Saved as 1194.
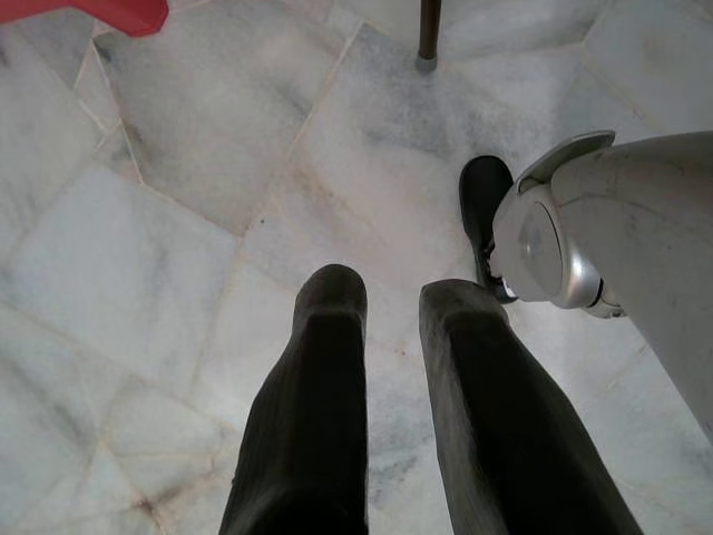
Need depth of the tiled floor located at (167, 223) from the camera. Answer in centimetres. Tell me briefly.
Somewhere near 66.1 cm.
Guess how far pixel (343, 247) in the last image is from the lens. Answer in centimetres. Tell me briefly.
Maybe 63.9 cm.
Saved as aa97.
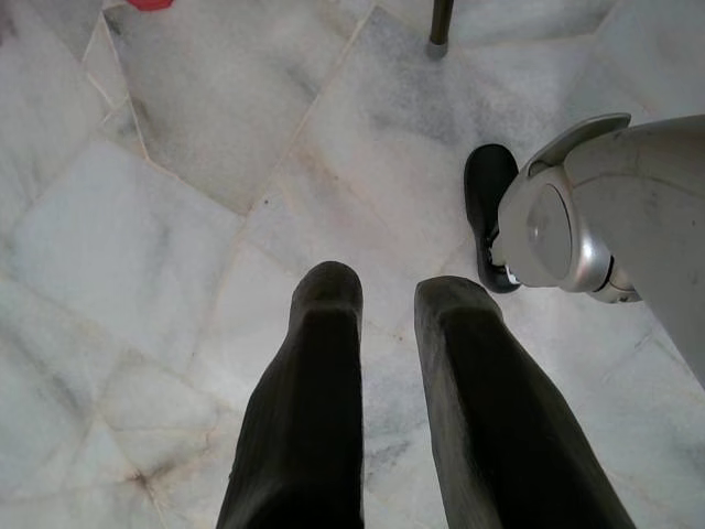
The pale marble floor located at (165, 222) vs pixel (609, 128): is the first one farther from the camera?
yep
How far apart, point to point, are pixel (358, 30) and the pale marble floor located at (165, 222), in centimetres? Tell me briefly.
Around 38.7 cm.
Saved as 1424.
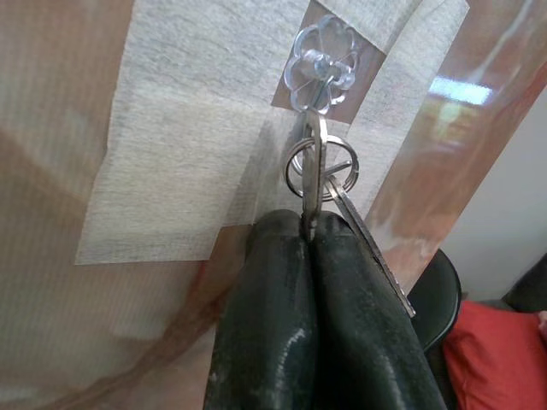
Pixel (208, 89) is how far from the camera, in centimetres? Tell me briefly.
7.3 cm, roughly.
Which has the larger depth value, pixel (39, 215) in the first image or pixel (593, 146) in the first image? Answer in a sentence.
The more distant is pixel (39, 215) in the first image.
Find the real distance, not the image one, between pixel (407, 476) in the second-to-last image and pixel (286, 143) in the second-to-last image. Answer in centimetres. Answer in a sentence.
That's roughly 53.6 cm.
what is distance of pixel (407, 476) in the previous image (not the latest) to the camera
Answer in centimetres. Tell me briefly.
Estimated at 69.8 cm.
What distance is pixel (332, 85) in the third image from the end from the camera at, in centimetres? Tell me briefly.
Roughly 60.0 cm.
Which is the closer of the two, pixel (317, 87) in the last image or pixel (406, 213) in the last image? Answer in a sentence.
The nearer one is pixel (317, 87) in the last image.
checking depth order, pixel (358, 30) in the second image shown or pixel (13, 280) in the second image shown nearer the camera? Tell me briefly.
pixel (358, 30) in the second image shown
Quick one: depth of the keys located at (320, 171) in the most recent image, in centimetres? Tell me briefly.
Depth: 9.3 cm.
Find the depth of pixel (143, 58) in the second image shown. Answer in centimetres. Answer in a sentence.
Pixel (143, 58) in the second image shown sits about 61.9 cm away.
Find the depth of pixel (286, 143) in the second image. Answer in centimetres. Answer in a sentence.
It's 61.8 cm away.
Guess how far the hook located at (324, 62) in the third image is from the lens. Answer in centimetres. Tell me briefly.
8.8 cm from the camera.
